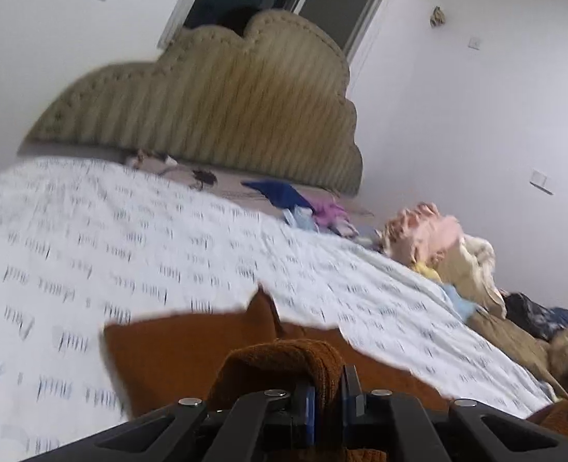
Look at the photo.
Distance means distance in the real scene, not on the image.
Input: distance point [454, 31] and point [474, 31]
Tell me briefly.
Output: 0.15 metres
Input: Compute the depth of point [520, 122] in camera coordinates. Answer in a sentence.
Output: It's 2.13 metres away.
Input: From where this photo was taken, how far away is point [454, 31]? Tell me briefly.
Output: About 2.38 metres.
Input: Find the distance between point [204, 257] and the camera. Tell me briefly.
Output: Close to 0.64 metres.
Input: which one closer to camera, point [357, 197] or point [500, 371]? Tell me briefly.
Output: Should be point [500, 371].
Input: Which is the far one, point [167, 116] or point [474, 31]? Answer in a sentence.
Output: Point [474, 31] is further.
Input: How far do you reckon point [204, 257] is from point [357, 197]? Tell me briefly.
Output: Roughly 2.31 metres.
